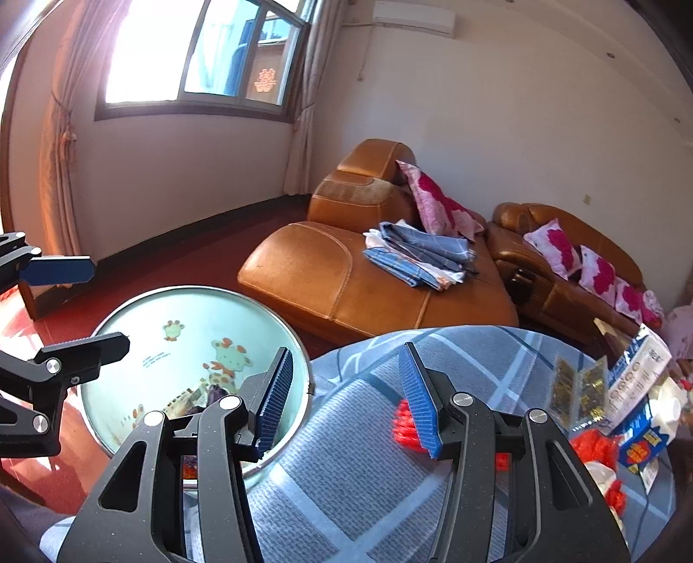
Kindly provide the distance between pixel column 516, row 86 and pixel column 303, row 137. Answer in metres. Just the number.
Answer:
2.1
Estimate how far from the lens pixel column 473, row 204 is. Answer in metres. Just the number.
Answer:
2.2
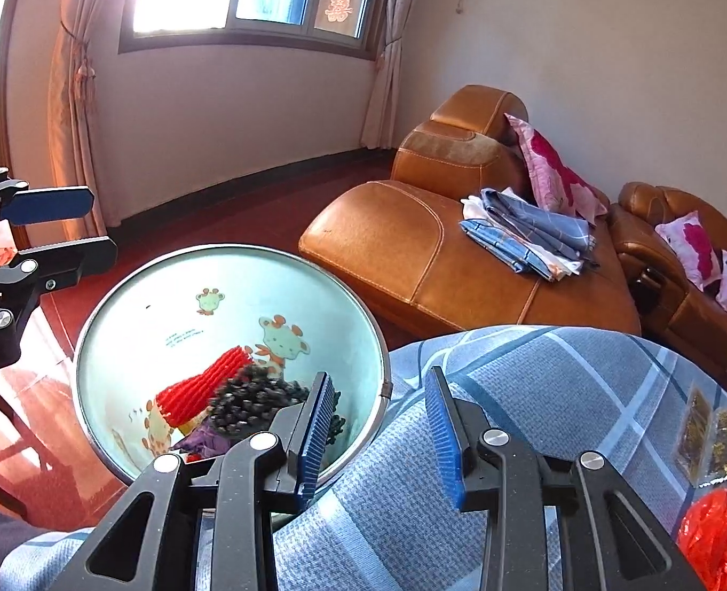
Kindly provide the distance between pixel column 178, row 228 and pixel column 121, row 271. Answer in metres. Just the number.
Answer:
0.4
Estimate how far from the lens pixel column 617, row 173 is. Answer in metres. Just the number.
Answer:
1.7
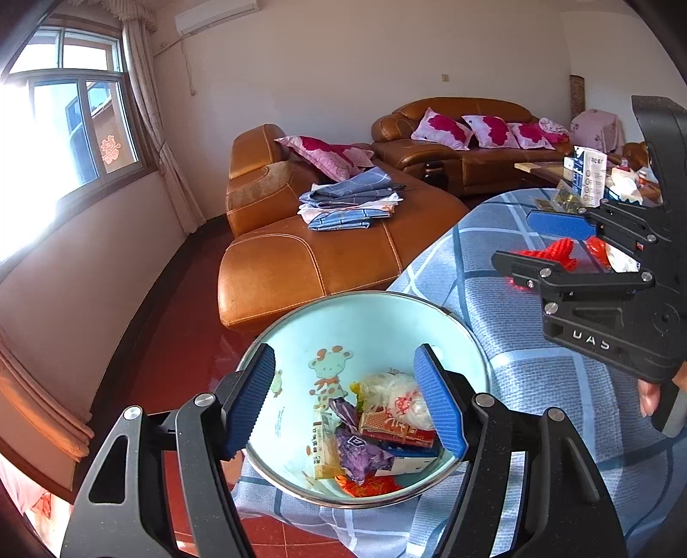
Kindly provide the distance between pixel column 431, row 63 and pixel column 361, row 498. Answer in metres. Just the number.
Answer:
3.1
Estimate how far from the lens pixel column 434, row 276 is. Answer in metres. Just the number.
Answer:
0.3
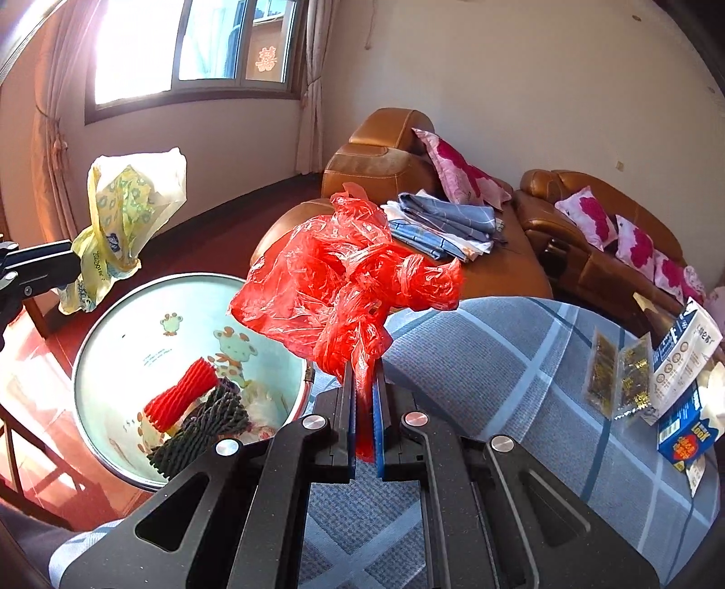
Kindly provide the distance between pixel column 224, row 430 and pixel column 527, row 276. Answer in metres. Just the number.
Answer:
0.9
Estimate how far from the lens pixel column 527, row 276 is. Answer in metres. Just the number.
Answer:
0.8
